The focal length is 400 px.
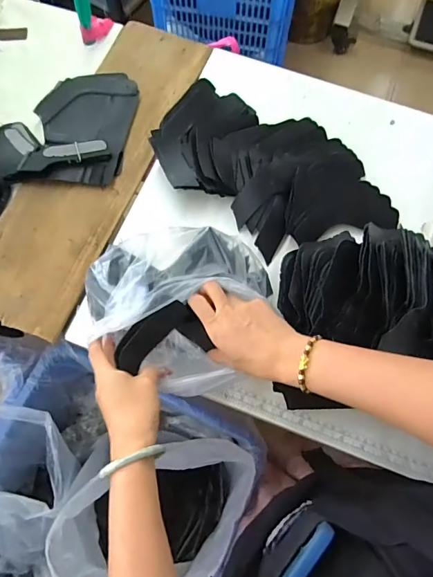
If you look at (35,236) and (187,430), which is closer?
(35,236)

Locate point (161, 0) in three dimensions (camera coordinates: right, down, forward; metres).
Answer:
(-0.169, -0.884, 1.216)

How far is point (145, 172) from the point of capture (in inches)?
23.80

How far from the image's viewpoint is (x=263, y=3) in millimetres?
1146

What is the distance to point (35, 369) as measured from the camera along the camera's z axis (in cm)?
71.0

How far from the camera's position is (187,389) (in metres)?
0.44

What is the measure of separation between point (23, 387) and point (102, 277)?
379mm

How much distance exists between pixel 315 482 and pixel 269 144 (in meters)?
0.47

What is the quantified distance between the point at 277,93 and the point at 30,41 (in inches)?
18.08

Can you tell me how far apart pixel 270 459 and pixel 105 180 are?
25.76 inches

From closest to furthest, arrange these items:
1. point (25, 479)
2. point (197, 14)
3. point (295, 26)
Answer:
point (25, 479) < point (197, 14) < point (295, 26)

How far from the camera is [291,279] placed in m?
0.52

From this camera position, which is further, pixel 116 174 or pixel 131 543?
pixel 116 174

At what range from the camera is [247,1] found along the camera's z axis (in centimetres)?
115.0

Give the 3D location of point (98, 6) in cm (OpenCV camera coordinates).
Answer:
(-46.8, -111.8, 157.1)

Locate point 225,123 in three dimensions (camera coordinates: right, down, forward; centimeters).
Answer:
(1.4, -24.9, 59.9)

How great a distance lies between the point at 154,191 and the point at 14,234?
210 millimetres

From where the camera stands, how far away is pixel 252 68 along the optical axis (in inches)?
27.17

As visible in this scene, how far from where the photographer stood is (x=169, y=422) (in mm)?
823

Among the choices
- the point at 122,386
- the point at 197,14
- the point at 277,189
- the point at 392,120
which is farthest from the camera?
the point at 197,14

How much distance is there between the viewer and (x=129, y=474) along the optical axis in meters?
0.34

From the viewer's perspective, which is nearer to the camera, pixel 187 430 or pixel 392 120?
pixel 392 120

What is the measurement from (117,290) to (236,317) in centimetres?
13.7
